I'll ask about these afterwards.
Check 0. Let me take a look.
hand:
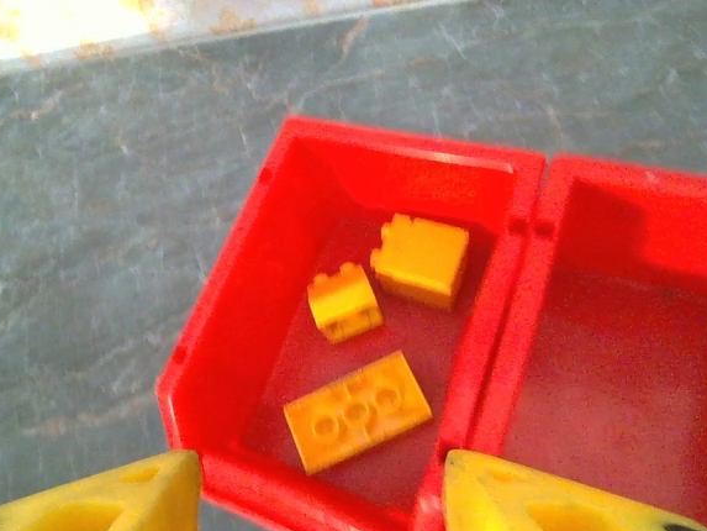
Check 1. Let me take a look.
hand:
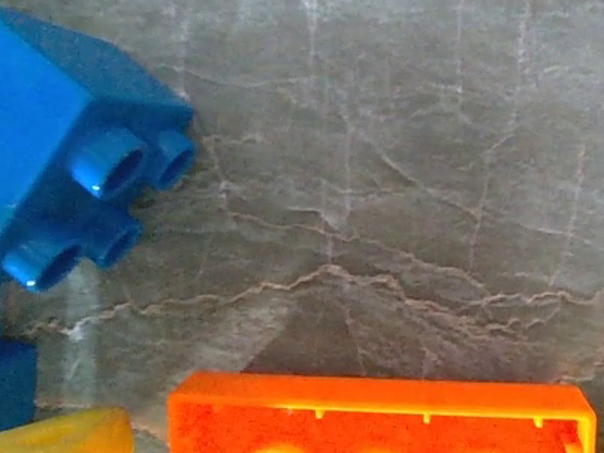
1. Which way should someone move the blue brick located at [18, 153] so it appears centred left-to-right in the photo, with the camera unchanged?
Right
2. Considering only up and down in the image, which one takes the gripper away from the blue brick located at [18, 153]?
Down
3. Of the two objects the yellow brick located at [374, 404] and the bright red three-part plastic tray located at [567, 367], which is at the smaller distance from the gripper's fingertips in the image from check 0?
The yellow brick
